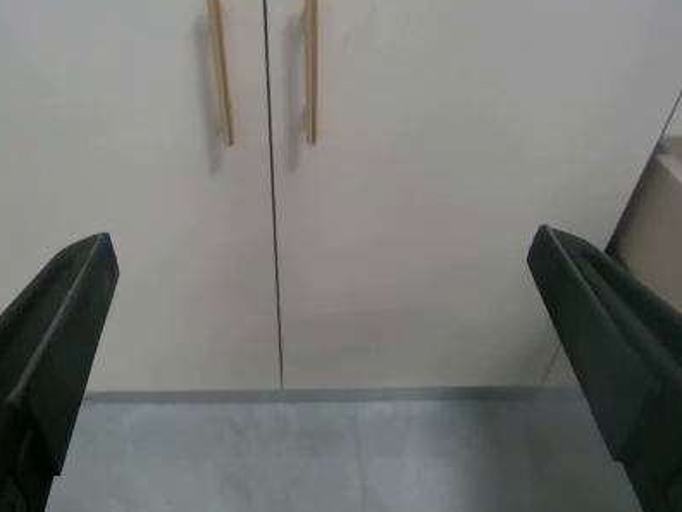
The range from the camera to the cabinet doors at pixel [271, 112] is 56 cm.
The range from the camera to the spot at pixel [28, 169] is 57 cm.
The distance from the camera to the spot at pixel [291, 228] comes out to 65 cm.
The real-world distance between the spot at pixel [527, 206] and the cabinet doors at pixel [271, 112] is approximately 32 cm.
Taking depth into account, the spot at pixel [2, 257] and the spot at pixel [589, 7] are 68 cm apart.
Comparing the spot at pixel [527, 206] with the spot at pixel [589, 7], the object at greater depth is the spot at pixel [527, 206].
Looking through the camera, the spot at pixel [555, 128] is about 60 cm away.
